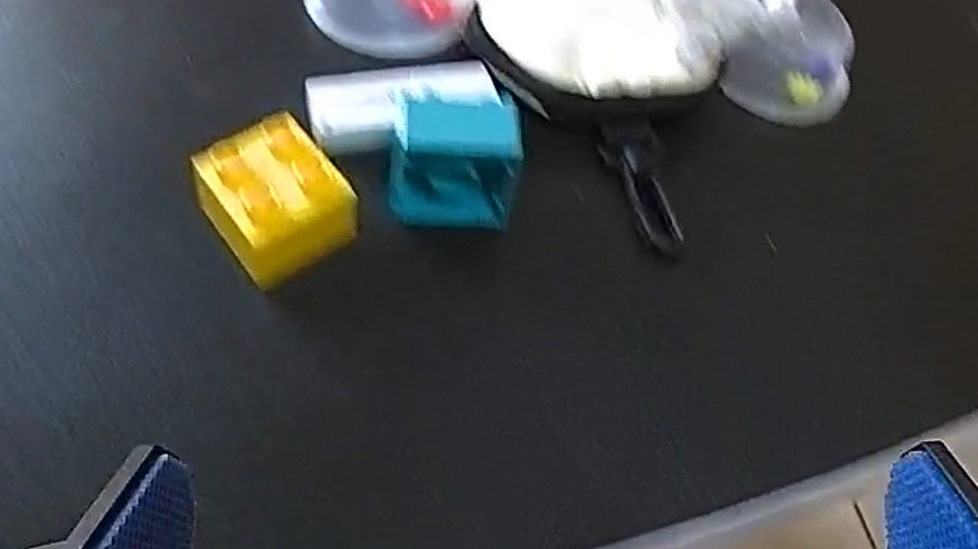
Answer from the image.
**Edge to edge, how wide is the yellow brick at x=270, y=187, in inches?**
The span of the yellow brick at x=270, y=187 from edge to edge is 1.3 inches.

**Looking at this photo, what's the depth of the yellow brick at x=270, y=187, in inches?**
The distance between the lens and the yellow brick at x=270, y=187 is 8.2 inches.

